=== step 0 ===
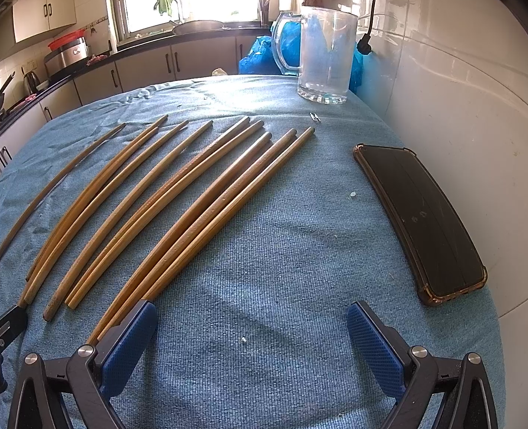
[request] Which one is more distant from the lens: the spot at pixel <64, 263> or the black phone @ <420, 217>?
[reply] The black phone @ <420, 217>
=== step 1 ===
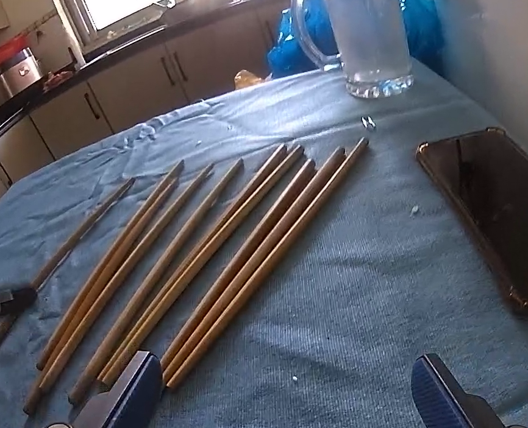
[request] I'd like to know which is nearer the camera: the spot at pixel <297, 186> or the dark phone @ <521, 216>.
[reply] The dark phone @ <521, 216>
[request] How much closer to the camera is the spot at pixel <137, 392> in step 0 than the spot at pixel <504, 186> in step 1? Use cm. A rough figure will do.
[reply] 13 cm
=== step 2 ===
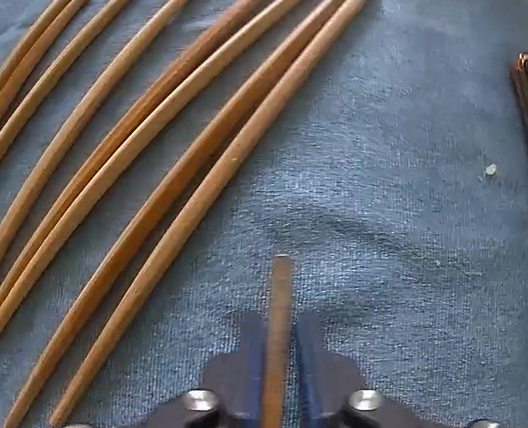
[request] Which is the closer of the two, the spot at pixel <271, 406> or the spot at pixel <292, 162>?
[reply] The spot at pixel <271, 406>
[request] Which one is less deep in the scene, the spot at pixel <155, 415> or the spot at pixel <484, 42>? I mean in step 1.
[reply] The spot at pixel <155, 415>
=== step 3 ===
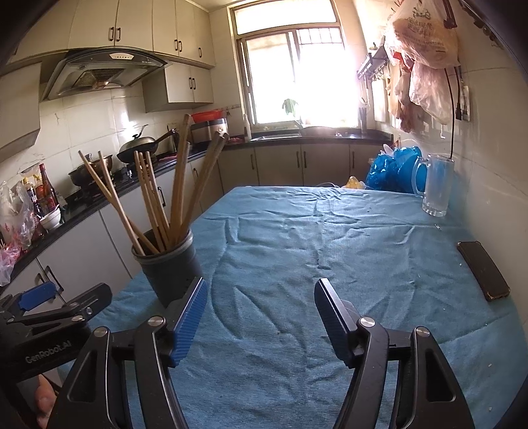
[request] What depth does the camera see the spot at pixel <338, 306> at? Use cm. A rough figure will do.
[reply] Roughly 8 cm
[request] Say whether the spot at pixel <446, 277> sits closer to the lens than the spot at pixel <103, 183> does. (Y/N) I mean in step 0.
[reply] Y
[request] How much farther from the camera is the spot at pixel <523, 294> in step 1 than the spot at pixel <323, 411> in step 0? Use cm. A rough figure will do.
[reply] 7 cm
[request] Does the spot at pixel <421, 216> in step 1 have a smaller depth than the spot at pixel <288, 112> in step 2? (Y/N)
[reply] N
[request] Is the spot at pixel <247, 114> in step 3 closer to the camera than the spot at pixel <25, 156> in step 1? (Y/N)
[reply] N
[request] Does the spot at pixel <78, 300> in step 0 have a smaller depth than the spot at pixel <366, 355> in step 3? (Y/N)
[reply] N
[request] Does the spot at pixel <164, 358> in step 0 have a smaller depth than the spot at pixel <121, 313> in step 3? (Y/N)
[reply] Y
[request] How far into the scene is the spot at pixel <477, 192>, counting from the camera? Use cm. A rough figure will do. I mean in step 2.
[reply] Roughly 14 cm
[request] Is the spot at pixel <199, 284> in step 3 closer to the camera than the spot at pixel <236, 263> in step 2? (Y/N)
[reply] Y
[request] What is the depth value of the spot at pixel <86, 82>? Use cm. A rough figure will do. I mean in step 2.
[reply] Roughly 16 cm
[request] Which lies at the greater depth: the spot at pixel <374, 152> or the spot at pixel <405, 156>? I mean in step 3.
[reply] The spot at pixel <374, 152>
